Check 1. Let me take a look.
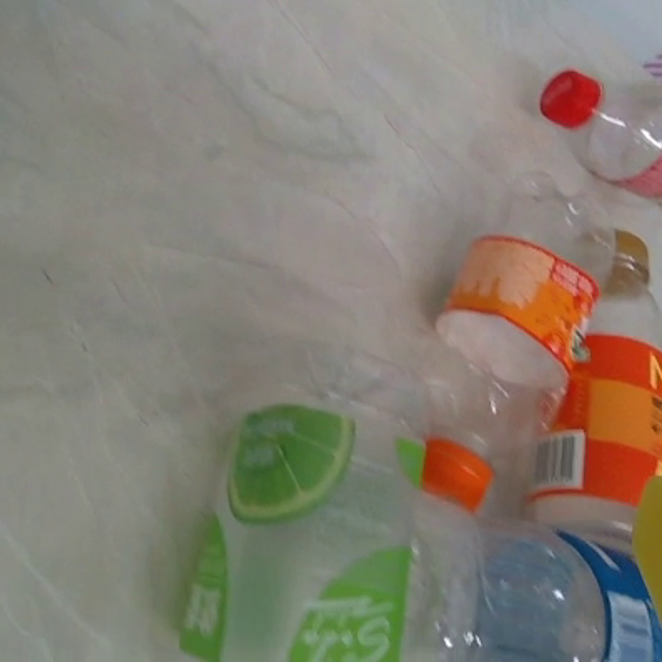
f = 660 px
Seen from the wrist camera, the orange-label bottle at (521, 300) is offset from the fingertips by 8.9 cm right.
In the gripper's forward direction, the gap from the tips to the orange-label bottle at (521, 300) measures 16.6 cm.
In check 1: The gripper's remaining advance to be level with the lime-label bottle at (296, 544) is 5.9 cm.
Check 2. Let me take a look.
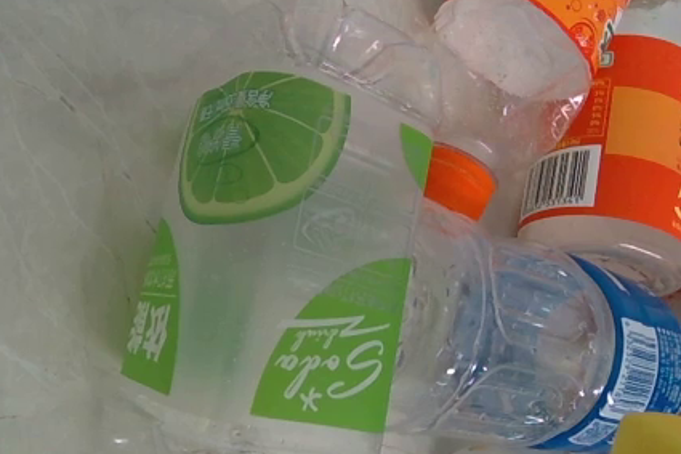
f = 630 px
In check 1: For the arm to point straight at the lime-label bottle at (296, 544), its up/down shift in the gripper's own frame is 7.5 cm down.
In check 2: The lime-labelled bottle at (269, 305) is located 3.9 cm from the end effector's fingertips.
